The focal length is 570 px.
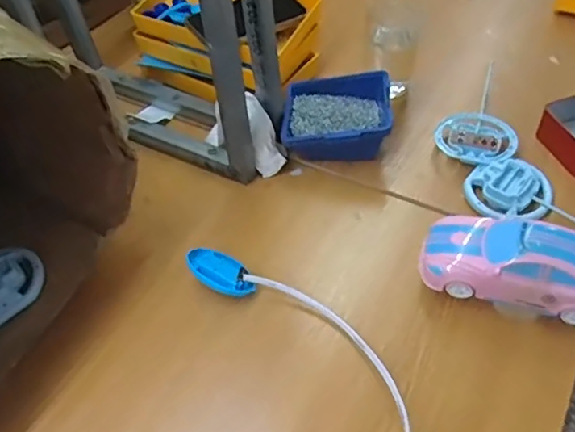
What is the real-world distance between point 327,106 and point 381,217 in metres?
0.171

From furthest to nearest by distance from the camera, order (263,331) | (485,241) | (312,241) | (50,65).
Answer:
(312,241)
(263,331)
(485,241)
(50,65)

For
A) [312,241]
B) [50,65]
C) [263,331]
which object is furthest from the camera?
[312,241]

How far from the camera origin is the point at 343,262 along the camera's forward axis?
0.647 m

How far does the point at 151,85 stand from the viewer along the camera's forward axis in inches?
32.40

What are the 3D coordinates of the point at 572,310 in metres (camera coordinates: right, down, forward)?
(0.270, 0.090, 0.530)

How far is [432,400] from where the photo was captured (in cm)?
52.7

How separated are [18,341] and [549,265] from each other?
1.749 feet

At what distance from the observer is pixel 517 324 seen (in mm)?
564

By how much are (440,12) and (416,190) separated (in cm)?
39.2

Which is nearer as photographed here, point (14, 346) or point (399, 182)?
point (14, 346)

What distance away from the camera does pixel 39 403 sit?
576mm

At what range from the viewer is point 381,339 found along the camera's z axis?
22.77 inches

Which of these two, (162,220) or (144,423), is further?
(162,220)

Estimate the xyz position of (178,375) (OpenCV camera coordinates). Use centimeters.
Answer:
(-11.0, 16.3, 58.4)

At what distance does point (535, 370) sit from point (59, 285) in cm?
50.2

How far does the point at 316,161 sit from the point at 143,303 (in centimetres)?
28.0

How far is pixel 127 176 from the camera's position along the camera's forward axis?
24.70 inches

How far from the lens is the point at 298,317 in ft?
1.994

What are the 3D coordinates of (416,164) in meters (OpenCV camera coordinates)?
(0.168, -0.067, 0.732)

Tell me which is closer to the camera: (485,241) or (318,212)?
(485,241)

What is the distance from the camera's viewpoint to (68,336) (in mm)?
609

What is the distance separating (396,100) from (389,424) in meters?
0.464
